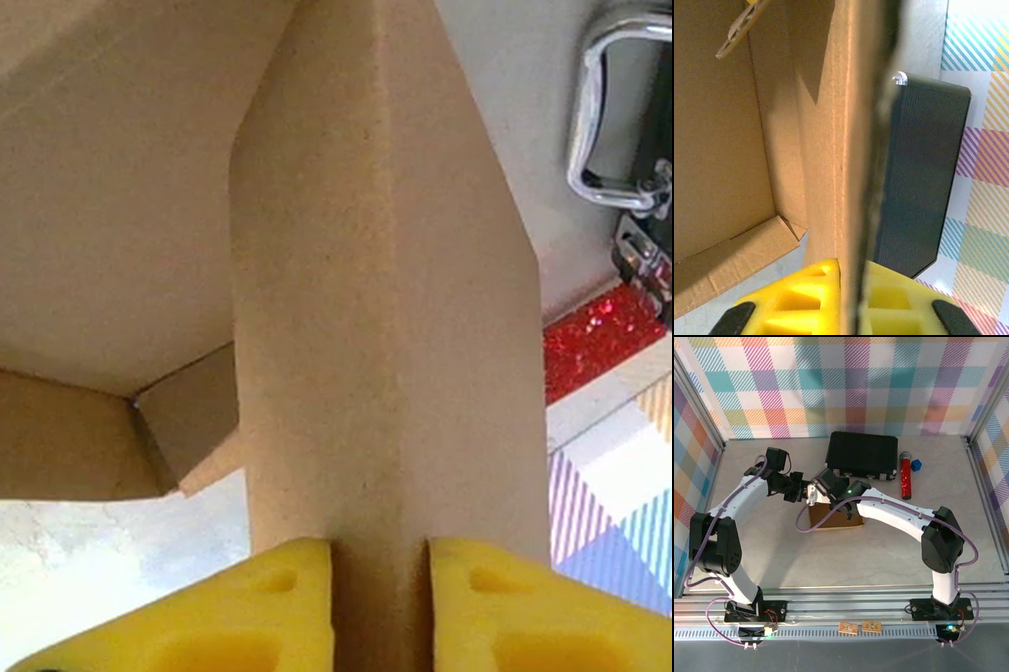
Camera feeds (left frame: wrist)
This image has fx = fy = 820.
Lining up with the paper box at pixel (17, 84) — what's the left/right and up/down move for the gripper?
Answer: Left 39 mm and up 52 mm.
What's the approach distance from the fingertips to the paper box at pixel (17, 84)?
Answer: 19 mm.
